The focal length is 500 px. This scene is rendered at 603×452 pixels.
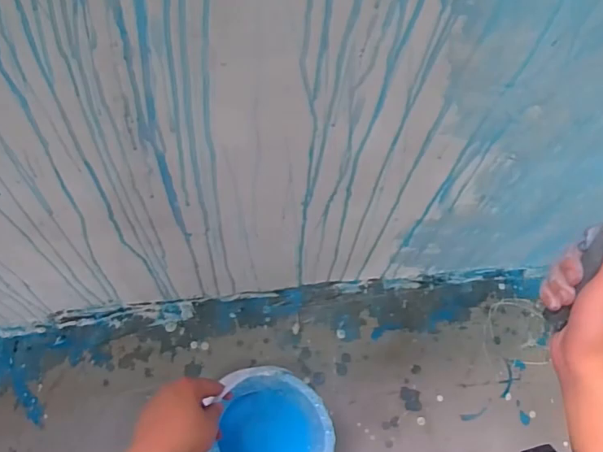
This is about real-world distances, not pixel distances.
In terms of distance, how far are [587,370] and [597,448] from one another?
0.062 metres

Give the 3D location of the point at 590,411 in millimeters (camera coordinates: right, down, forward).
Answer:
(208, 138, 307)

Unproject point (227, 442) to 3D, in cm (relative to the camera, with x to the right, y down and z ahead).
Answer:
(-11.9, 28.7, 64.9)

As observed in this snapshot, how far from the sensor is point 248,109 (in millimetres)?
406

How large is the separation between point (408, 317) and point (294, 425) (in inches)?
10.39

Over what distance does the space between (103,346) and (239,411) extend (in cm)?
25.0

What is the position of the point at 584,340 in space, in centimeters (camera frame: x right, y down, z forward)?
(20.3, 8.3, 31.6)

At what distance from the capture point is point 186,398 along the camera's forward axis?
1.515 ft

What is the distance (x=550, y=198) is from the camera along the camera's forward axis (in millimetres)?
617

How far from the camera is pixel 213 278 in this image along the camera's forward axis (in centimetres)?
72.2

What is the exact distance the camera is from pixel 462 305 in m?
0.830

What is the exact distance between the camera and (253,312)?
79.6 cm

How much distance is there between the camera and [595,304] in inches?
12.34

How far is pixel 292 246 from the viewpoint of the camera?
2.167 feet

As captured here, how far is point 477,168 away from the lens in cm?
52.8

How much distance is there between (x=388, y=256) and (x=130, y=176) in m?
0.409
